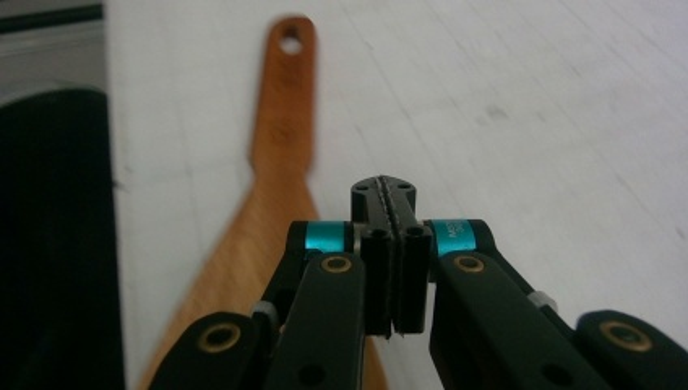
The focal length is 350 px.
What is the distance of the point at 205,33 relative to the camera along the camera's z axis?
0.590 ft

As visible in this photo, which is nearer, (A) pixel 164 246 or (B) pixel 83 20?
(A) pixel 164 246

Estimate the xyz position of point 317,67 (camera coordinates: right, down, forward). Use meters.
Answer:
(-0.013, -0.061, 0.169)

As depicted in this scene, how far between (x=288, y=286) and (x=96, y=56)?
53.37 inches

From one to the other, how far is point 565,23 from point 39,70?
1373 mm

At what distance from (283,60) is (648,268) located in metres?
0.17

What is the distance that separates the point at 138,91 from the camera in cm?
15.8

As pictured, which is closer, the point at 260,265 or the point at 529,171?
the point at 260,265

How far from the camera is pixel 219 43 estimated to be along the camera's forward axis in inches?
6.94

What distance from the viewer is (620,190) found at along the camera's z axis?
0.14 meters

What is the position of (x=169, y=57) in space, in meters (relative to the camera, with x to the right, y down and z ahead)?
(-0.084, -0.066, 0.170)

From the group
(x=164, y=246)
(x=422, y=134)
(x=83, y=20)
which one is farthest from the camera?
(x=83, y=20)

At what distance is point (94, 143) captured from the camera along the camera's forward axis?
0.24 meters

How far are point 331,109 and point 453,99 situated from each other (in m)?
0.06

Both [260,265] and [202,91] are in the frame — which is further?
[202,91]

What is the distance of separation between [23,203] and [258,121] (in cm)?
16.4

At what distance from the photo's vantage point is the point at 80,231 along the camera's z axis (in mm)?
204

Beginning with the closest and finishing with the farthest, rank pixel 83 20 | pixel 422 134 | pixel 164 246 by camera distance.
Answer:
pixel 164 246
pixel 422 134
pixel 83 20

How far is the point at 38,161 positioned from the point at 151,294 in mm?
176

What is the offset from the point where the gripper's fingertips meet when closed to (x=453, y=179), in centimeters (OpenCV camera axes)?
(3.4, -1.2, 2.7)

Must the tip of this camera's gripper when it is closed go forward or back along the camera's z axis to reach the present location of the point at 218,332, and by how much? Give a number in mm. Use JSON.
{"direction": "back", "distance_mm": 58}

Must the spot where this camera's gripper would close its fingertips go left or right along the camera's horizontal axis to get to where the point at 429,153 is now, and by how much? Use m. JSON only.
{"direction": "right", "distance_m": 0.026}

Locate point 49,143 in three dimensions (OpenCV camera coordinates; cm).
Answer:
(-19.3, -3.3, 23.0)

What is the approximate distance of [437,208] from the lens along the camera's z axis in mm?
132

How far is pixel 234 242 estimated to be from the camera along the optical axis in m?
0.11

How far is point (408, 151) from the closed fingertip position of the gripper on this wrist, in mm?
44

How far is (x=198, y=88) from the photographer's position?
160mm
